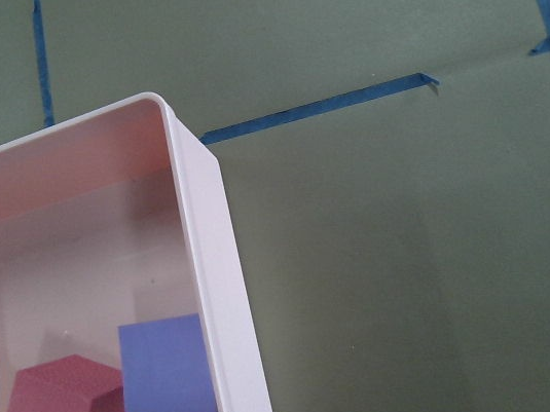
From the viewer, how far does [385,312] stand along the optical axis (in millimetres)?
327

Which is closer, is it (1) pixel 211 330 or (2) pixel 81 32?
(1) pixel 211 330

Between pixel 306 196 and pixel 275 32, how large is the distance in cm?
13.5

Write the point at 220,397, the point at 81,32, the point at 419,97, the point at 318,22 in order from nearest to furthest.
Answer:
the point at 220,397 → the point at 419,97 → the point at 318,22 → the point at 81,32

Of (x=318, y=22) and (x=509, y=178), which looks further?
(x=318, y=22)

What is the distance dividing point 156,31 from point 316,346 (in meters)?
0.288

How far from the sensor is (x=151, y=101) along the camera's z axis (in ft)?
0.900

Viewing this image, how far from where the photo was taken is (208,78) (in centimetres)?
38.5

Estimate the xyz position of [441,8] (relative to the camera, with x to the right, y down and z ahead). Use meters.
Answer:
(0.121, -0.144, 0.347)

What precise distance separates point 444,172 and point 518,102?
68 mm

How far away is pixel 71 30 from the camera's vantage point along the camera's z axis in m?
0.425

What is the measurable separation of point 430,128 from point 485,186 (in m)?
0.055

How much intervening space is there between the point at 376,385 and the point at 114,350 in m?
0.200

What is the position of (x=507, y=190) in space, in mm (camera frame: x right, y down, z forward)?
(156, -10, 320)

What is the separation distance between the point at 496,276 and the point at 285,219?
149 mm

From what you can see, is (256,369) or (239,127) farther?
(239,127)

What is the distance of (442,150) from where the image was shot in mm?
333

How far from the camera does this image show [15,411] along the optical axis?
1.025 ft

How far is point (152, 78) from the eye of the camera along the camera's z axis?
397 millimetres

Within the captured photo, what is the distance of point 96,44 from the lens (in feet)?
1.366

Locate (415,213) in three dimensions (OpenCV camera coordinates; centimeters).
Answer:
(9.8, 0.5, 33.2)

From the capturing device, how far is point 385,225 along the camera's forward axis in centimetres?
33.6

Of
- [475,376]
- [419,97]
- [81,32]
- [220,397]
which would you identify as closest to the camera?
[220,397]
